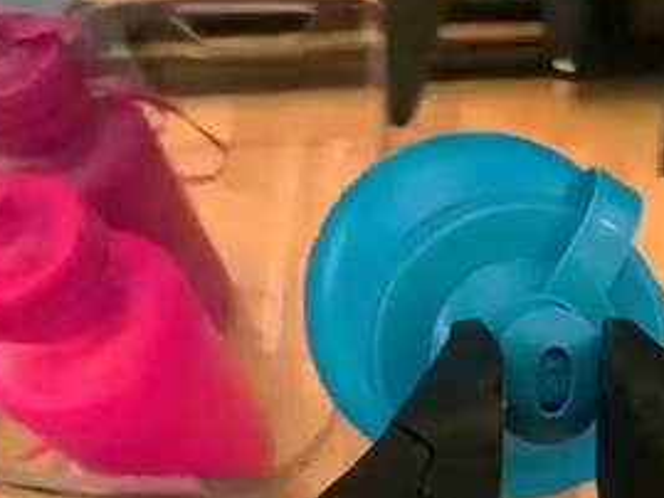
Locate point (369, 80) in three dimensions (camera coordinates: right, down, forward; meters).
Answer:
(0.025, -0.110, 0.517)

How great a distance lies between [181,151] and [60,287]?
27.7cm

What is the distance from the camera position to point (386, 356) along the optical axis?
116 mm

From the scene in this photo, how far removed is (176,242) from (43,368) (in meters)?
0.109

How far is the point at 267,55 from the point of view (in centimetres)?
53.7

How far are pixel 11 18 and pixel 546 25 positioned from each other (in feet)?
1.062

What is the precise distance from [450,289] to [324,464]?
0.925 feet

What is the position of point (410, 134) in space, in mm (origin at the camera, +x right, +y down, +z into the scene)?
(49, -70, 486)

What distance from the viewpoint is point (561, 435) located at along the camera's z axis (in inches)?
3.77

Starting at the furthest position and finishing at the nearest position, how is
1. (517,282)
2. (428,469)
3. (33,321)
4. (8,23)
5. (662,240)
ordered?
(662,240)
(8,23)
(33,321)
(517,282)
(428,469)

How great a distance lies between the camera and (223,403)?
0.999ft

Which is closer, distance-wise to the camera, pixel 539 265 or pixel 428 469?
pixel 428 469

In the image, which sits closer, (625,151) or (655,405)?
(655,405)

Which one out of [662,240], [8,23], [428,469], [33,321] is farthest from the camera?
[662,240]

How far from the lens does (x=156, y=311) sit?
0.271m

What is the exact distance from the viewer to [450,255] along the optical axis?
4.49 inches

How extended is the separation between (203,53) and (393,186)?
0.441 meters

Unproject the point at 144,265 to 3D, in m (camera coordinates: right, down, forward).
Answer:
(-0.061, 0.005, 0.277)

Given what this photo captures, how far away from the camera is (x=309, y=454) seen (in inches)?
15.06

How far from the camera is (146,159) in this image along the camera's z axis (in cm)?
33.3

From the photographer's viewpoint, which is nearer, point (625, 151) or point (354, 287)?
point (354, 287)

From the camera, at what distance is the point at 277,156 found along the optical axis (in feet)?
1.616

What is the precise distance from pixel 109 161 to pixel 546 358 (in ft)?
0.821
